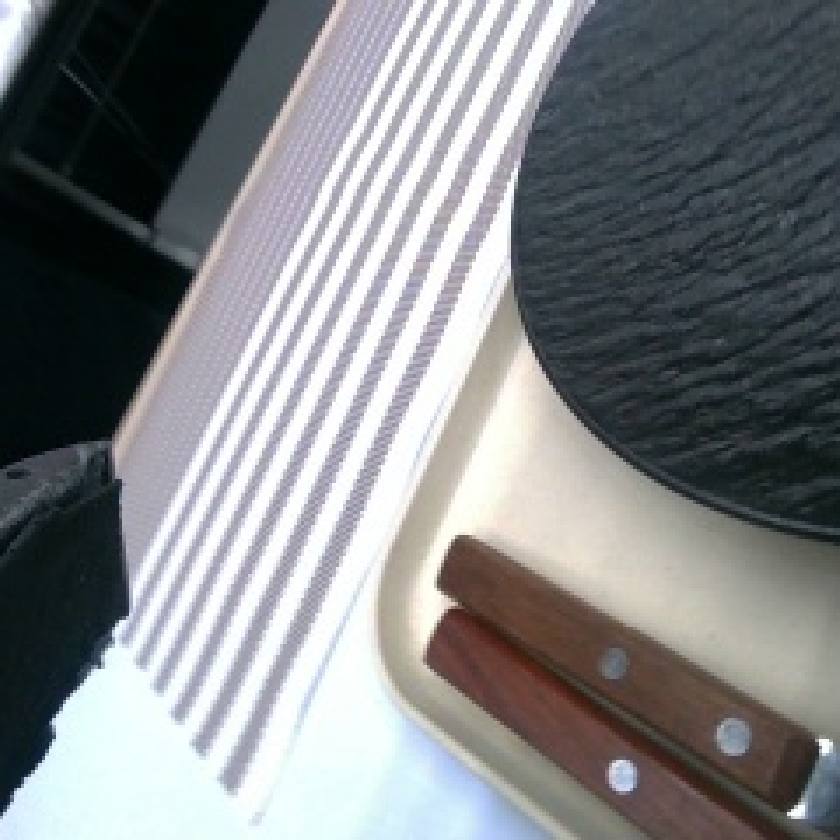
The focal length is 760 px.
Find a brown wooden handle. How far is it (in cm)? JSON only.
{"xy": [659, 796], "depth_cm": 13.6}
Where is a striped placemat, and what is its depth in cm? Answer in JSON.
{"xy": [285, 418], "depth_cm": 30.7}
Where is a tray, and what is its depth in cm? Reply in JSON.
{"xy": [691, 572], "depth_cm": 15.9}
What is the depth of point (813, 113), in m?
0.168
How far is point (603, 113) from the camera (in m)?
0.205
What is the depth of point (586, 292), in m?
0.183
